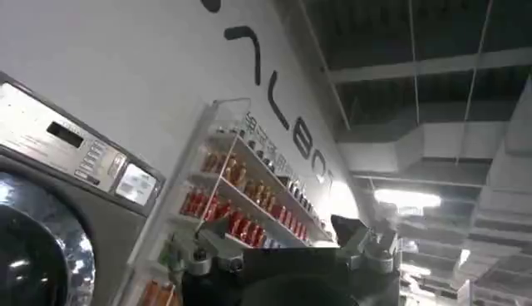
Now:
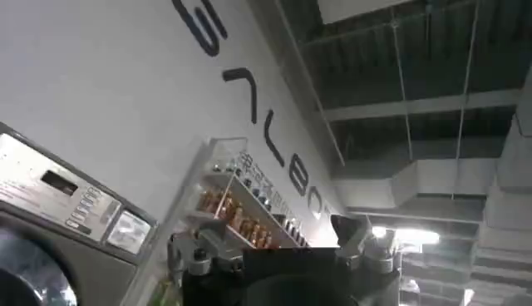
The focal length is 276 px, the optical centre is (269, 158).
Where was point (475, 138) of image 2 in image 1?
[485, 100]
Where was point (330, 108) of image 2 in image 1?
[336, 69]
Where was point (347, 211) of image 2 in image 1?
[350, 175]
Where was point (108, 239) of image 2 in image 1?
[116, 190]
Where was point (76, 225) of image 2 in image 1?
[85, 176]
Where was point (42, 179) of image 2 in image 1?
[48, 130]
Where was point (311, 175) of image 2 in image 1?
[315, 138]
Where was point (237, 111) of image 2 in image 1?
[240, 72]
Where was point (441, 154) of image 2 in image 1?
[449, 117]
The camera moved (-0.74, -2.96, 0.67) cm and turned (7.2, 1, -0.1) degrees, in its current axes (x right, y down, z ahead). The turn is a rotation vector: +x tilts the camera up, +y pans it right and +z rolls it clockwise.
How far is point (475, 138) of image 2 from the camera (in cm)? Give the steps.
Same point in image 1: (485, 100)
Lens distortion: small
With the camera's turn undone = (485, 100) rotated by (-7.2, -1, 0.1) degrees = (474, 136)
Shift in y = 136 - 138 = -2 px, too small to triangulate
Estimated depth ≈ 468.5 cm
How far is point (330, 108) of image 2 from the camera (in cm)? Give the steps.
Same point in image 1: (336, 69)
Lens distortion: small
With the camera's turn undone = (336, 69) rotated by (-7.2, -1, 0.1) degrees = (329, 106)
Shift in y = 106 - 108 = -2 px, too small to triangulate
Estimated depth ≈ 433.1 cm
